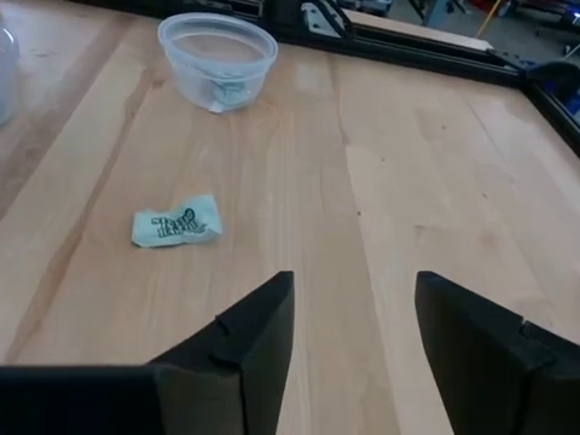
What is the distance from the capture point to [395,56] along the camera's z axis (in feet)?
1.718

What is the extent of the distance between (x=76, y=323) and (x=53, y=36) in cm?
33.7

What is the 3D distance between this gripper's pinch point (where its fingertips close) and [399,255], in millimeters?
187

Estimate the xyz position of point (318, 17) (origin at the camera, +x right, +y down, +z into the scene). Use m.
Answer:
(0.038, -0.263, 0.510)

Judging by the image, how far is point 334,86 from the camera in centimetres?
45.1

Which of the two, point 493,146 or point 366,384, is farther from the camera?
point 493,146

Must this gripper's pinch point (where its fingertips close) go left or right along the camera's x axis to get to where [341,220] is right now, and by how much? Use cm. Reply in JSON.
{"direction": "right", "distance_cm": 2.2}

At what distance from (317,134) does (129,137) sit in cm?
16.4

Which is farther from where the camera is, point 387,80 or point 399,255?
point 387,80

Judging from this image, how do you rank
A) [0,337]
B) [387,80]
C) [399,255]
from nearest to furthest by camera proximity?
[0,337] < [399,255] < [387,80]

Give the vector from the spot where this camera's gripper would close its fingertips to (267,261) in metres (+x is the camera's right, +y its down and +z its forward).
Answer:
(-0.032, 0.010, 0.151)

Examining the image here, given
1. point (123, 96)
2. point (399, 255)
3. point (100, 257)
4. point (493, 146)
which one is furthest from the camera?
point (493, 146)

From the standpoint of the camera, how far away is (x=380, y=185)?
0.337 meters

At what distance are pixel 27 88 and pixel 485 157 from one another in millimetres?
436

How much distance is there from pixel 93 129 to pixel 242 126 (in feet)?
0.396

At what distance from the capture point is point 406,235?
0.982 feet

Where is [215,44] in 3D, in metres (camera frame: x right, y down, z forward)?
(-0.072, -0.170, 0.387)

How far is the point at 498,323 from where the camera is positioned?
70mm

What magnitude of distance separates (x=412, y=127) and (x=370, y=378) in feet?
0.958

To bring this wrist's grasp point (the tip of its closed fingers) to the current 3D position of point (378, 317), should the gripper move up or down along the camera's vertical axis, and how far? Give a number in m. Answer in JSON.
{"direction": "down", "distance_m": 0.044}

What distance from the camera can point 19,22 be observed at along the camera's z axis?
41.7 centimetres

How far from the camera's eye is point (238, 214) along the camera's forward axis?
28.4 centimetres

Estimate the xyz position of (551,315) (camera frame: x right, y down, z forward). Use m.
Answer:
(0.190, 0.072, 0.268)

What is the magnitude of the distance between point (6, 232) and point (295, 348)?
18.4 cm

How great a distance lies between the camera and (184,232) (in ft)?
0.850

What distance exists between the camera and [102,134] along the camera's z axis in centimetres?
31.8
